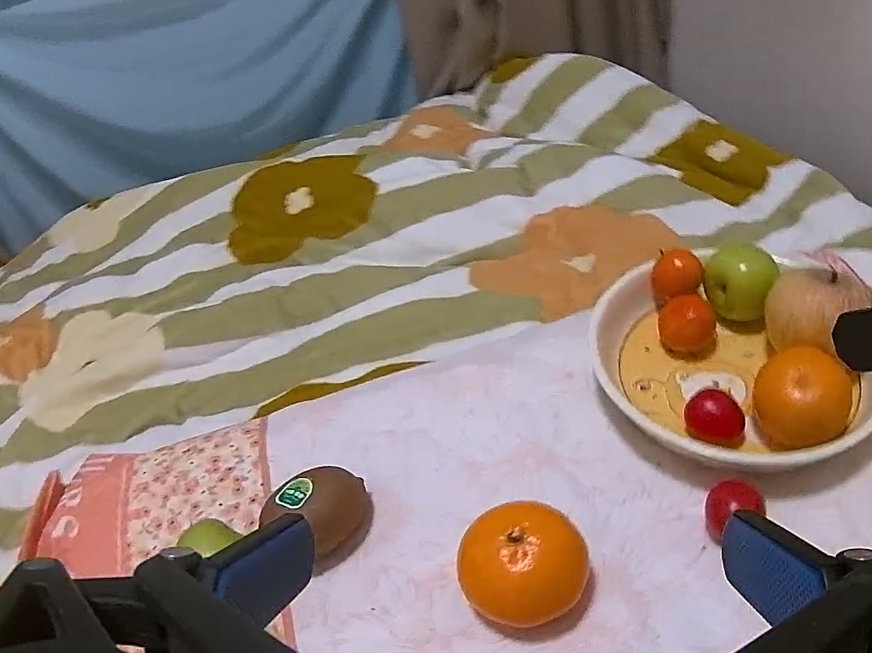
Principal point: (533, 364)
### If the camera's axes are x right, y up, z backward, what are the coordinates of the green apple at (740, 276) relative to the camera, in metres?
[0.144, 0.065, -0.399]

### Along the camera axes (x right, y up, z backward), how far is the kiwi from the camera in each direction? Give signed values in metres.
[-0.099, -0.065, -0.321]

